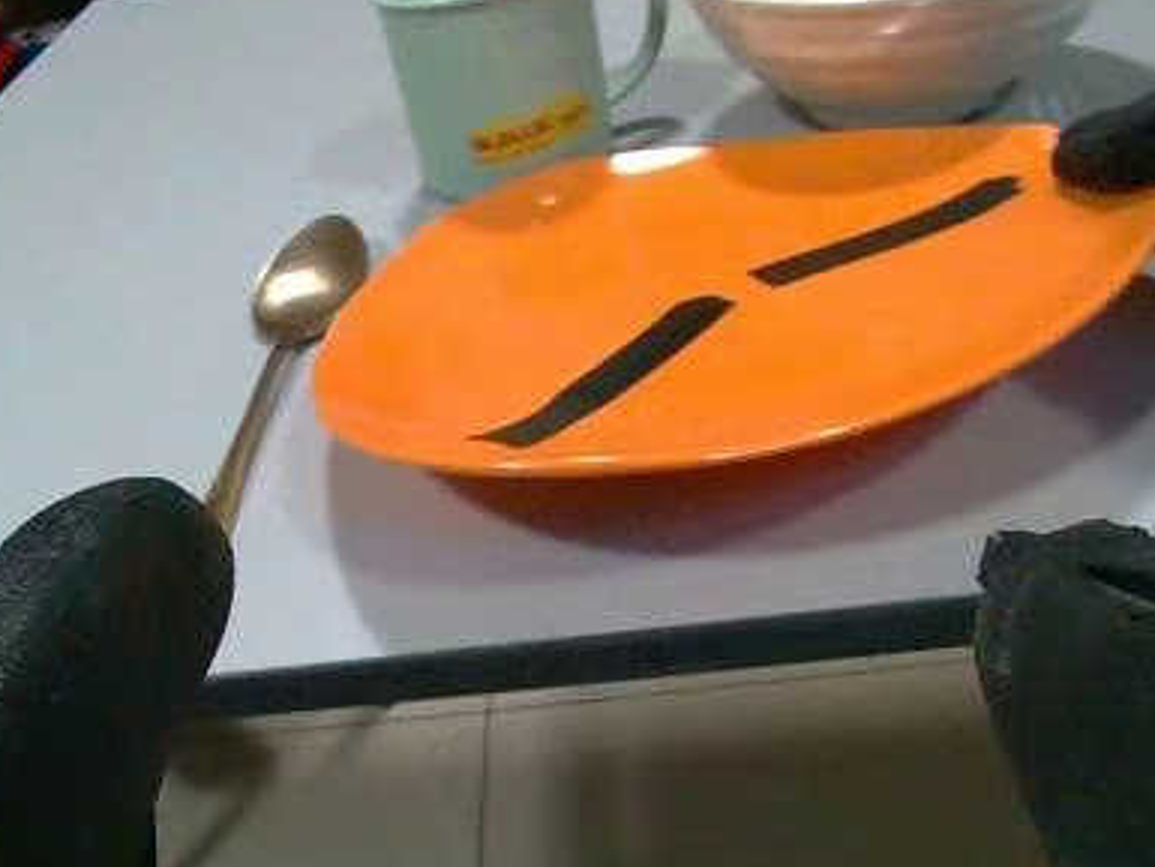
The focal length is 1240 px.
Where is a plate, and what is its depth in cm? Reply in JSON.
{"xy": [679, 307], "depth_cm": 36.6}
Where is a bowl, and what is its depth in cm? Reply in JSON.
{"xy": [952, 7], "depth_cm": 37.2}
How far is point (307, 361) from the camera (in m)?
0.401
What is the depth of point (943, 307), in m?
0.323
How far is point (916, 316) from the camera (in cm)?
32.4
